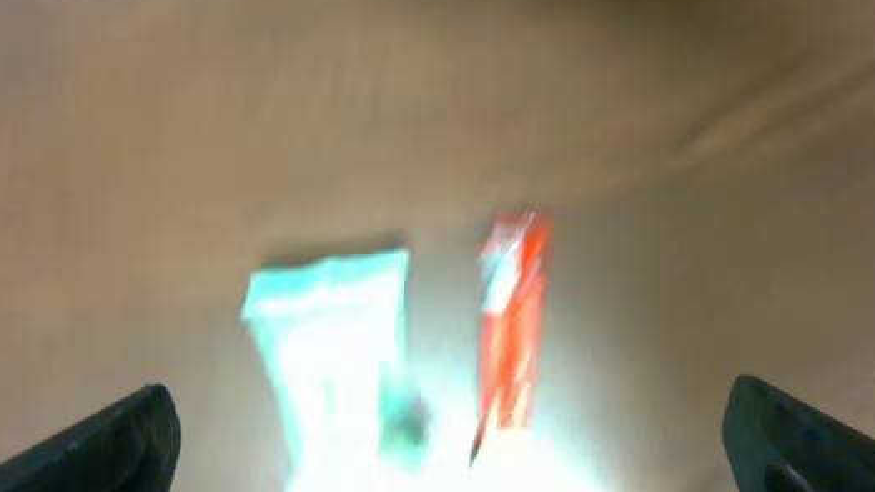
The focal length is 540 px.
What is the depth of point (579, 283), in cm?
31.0
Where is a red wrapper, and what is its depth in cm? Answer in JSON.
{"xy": [516, 248], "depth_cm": 30.8}
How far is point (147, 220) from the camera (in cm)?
30.9
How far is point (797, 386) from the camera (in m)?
0.31
